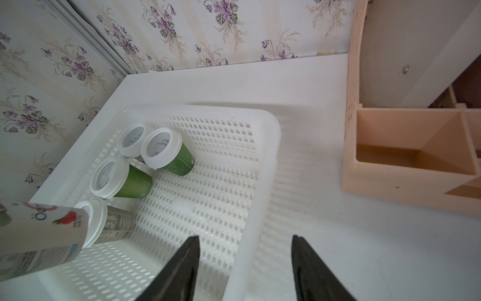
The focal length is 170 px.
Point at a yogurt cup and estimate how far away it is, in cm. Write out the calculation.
Location: (119, 180)
Edges: (120, 157), (121, 196)
Size in the image = √((121 - 120)² + (196 - 157)²) = 39 px
Actual size ≈ 6.6 cm
Depth = focal length × actual size / size in the image = 170 × 6.6 / 39 = 28.8 cm
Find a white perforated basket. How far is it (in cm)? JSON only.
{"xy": [203, 204], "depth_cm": 29.8}
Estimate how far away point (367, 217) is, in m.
0.215
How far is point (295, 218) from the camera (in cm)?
23.8
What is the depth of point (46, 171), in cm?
55.1
